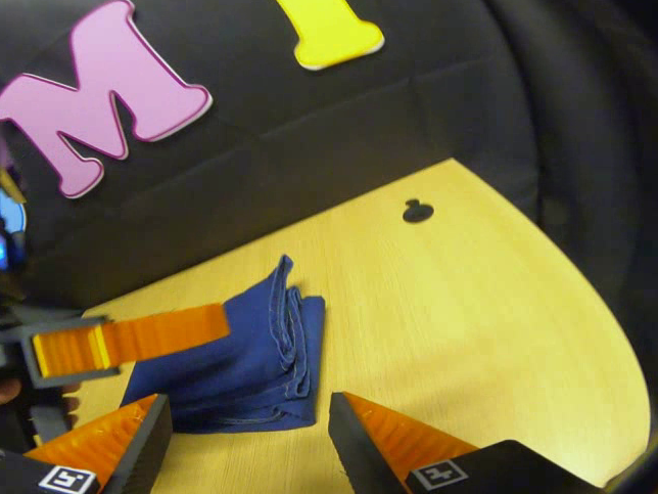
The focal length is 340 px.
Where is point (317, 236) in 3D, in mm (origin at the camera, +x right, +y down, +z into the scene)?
(-22, -22, 620)

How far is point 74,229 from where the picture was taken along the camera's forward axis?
550 mm

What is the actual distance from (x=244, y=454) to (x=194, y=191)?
0.519m

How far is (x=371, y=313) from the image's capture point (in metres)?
0.420

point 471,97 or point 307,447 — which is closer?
point 307,447

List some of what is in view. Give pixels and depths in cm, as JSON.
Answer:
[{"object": "jeans", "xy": [245, 361], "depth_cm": 36.8}]

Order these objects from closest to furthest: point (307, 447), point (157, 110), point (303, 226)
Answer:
point (307, 447) < point (157, 110) < point (303, 226)

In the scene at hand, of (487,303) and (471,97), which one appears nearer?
(487,303)

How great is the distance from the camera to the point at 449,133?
62.1 cm

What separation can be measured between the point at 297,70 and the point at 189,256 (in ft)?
1.638

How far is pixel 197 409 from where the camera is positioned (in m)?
0.337

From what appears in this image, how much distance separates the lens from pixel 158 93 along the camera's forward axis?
0.443 m

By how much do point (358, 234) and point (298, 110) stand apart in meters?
0.267

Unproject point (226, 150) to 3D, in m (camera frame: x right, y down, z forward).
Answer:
(-0.177, -0.200, 0.546)

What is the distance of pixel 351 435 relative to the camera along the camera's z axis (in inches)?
4.37

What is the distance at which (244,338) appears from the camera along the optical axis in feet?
1.315

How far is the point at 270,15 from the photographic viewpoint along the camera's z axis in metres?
0.416

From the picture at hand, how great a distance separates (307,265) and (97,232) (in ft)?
1.520
